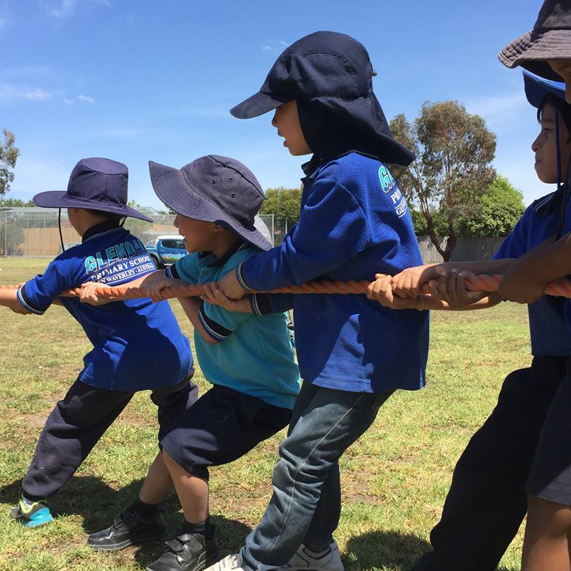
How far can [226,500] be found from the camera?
3567mm

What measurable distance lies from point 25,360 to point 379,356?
6.20 metres

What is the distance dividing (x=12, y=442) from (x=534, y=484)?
3.74m

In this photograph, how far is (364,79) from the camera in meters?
2.26

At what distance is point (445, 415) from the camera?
5.26 meters

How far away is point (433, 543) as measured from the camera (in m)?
2.38

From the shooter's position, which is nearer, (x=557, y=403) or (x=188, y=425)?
(x=557, y=403)

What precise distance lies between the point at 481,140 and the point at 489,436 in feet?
129

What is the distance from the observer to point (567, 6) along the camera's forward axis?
167 cm

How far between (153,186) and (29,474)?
1608 mm

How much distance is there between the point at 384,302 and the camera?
2.10 metres

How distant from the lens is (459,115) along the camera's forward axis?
37.7 meters

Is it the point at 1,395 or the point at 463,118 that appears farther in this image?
the point at 463,118

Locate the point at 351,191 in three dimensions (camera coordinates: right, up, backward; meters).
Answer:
(0.22, 0.31, -2.13)

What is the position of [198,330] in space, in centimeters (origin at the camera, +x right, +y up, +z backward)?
(-37, -19, -274)

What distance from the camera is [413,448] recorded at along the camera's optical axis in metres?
4.46

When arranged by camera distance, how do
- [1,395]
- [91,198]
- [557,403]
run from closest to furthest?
[557,403]
[91,198]
[1,395]

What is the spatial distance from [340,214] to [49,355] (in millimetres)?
6535

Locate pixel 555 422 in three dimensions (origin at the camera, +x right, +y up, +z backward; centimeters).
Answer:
(74, -37, -179)

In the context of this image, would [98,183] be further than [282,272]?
Yes

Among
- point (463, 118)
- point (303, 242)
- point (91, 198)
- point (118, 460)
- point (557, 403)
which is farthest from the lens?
point (463, 118)

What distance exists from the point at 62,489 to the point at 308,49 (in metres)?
2.80

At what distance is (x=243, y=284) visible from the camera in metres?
2.40
